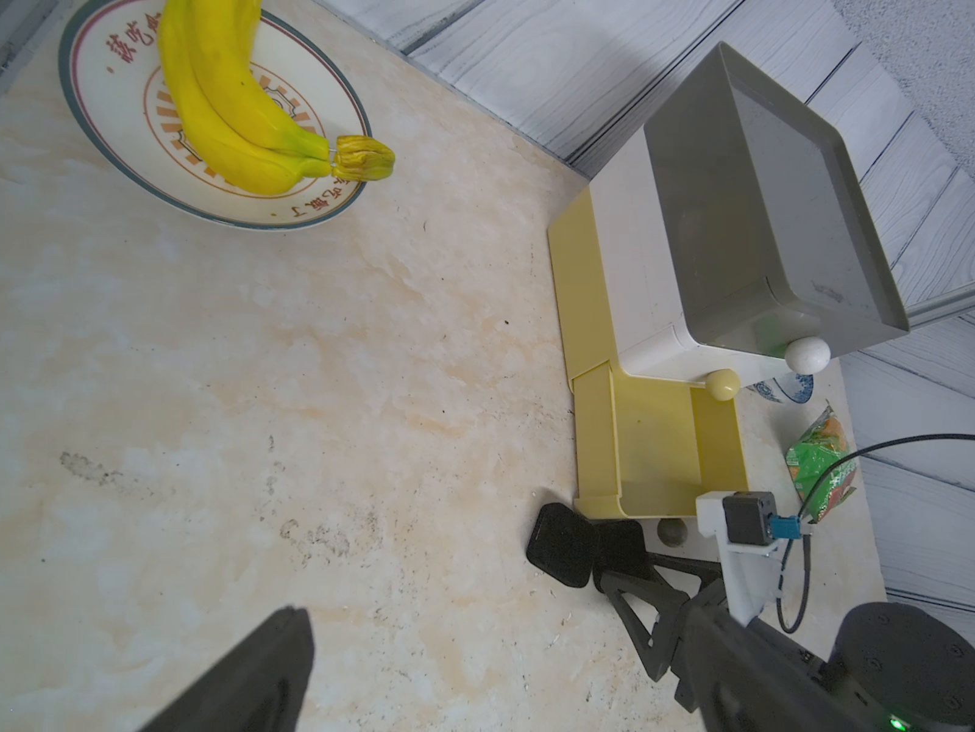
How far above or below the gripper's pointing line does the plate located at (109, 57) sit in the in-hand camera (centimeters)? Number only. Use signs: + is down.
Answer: -15.0
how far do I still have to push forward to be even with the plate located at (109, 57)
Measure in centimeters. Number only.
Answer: 28.9
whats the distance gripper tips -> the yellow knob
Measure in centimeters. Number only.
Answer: 33.6
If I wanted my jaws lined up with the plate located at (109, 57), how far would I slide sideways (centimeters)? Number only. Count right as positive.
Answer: -26.2
